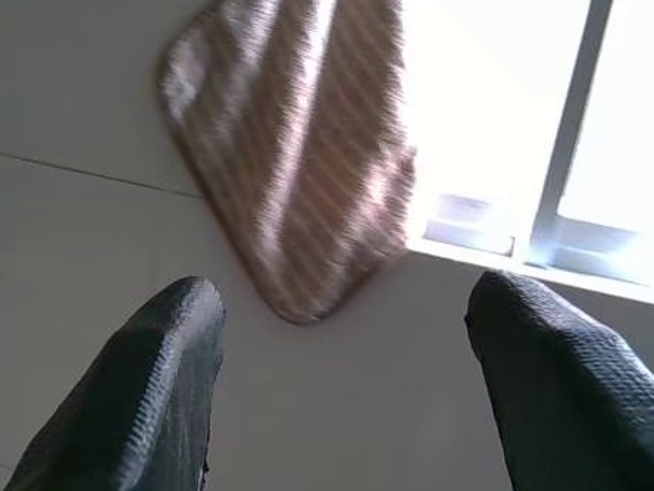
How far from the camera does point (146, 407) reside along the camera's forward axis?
0.06 m

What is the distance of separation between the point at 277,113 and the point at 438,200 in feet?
0.46

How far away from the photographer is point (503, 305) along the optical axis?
0.09m

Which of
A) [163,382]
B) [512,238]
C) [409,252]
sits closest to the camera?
[163,382]

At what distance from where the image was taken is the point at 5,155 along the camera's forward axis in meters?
0.44

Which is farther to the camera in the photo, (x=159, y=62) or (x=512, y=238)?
(x=512, y=238)

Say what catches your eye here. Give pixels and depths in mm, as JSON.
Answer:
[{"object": "cloth", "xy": [297, 116], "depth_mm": 395}]

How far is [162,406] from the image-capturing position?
62mm

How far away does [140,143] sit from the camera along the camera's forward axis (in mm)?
412

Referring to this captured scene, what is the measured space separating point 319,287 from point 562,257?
0.618 ft

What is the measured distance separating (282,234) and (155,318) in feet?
1.01

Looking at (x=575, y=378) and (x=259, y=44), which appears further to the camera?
(x=259, y=44)

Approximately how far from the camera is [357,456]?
40.3 centimetres

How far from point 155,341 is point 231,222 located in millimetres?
323

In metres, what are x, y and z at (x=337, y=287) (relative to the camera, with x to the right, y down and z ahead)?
(0.006, 0.027, 0.379)

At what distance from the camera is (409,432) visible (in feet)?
1.29

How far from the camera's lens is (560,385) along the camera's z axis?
69 mm

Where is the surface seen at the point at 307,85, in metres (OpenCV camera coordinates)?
(-0.013, -0.106, 0.399)
